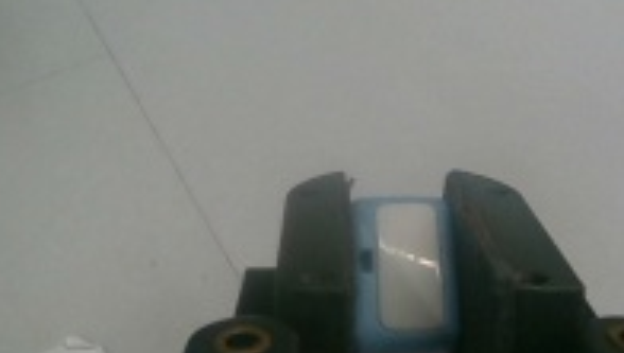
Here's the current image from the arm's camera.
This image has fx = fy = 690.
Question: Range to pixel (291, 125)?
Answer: 21.7 cm.

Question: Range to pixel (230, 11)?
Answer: 24.9 cm.

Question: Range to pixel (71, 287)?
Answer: 18.5 cm.

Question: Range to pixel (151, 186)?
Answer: 20.4 cm.

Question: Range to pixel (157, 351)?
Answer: 17.4 cm.

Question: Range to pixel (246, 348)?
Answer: 7.0 cm.

